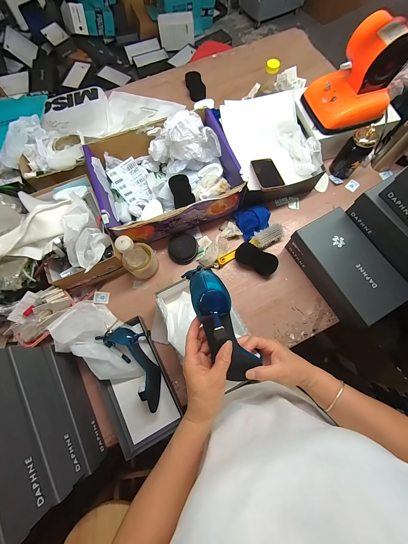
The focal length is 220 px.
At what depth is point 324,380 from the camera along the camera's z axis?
37.6 cm

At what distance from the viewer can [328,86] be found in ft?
2.16

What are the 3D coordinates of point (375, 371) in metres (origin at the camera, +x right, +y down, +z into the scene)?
(0.824, 0.477, 1.076)

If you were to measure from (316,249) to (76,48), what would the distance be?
254.3cm

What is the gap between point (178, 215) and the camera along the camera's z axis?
2.011 feet

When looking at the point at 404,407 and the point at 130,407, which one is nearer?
the point at 130,407

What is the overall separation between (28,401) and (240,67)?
1.27 meters

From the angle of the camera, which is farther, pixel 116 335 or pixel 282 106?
pixel 282 106

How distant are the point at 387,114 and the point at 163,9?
2160 millimetres

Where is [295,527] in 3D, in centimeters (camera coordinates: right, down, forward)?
(7.6, 21.2, 18.6)

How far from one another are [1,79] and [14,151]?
1.95 meters

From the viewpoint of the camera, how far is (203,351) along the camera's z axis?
1.215ft

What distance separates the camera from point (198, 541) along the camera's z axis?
19.9 centimetres

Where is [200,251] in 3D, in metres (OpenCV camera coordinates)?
(-0.010, -0.063, 0.699)

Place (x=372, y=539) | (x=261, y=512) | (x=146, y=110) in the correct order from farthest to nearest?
(x=146, y=110) > (x=261, y=512) > (x=372, y=539)

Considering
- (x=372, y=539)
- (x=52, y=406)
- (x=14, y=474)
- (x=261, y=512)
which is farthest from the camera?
(x=52, y=406)

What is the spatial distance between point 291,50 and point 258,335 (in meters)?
1.12

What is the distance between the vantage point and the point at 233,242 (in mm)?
727

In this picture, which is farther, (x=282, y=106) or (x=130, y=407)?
(x=282, y=106)

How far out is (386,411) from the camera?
1.100ft

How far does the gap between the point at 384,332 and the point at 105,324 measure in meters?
1.12

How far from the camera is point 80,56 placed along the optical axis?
6.036 ft

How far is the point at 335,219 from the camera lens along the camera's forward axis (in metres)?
0.62
